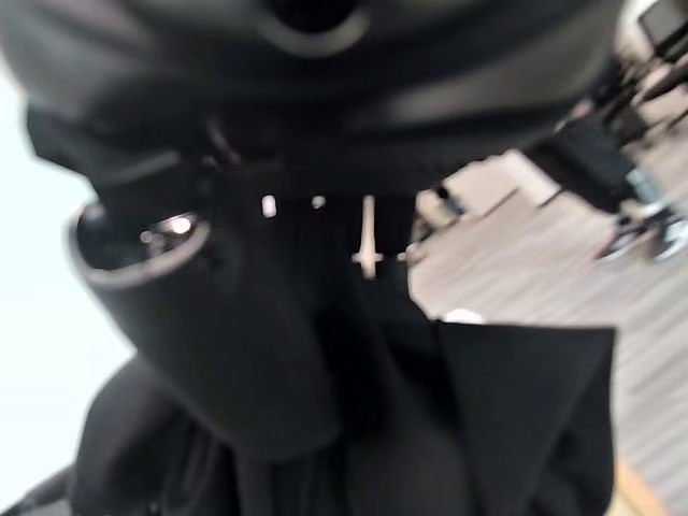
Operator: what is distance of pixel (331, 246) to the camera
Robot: 0.079 metres
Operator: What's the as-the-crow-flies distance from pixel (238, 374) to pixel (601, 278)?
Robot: 1.828 metres
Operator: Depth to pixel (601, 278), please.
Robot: 1.457 metres
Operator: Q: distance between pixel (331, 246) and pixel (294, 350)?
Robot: 0.028 metres
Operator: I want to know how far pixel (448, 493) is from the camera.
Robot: 0.067 metres
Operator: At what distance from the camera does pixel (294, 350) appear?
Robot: 0.062 metres
